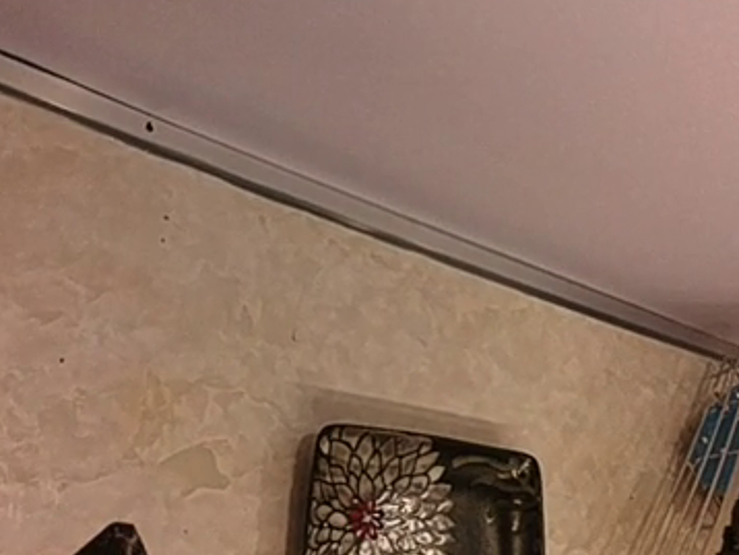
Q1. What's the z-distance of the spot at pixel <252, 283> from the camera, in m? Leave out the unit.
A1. 0.472

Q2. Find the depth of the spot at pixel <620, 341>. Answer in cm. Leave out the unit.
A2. 67.6

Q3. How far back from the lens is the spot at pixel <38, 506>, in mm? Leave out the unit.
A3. 347

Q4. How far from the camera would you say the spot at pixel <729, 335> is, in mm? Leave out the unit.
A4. 801

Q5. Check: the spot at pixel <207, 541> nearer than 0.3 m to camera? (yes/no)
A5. No

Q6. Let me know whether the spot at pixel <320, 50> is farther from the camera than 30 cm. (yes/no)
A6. Yes

